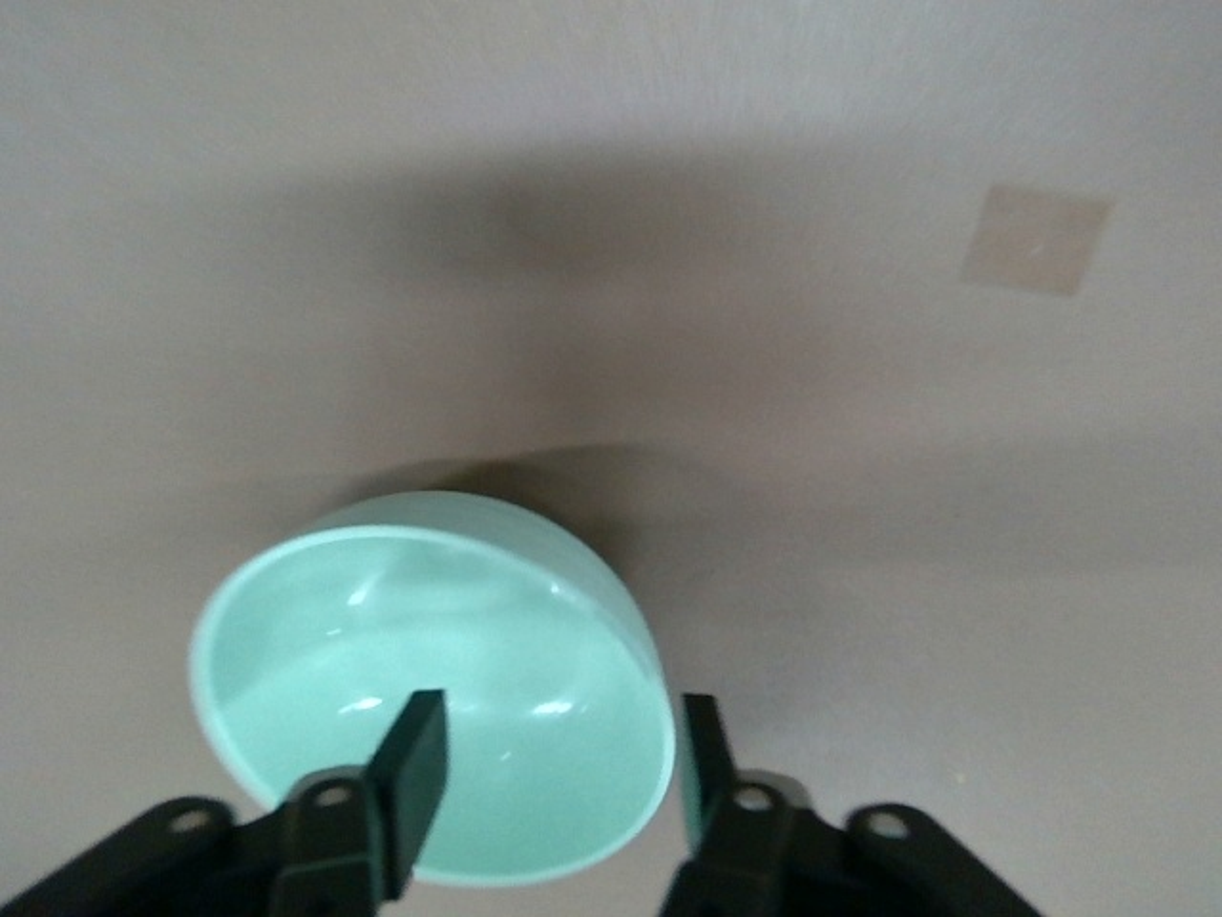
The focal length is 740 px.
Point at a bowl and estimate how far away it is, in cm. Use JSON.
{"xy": [461, 593], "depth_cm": 23.8}
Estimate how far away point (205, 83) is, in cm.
18.2
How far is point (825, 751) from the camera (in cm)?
26.5
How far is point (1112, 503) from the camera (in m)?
0.211
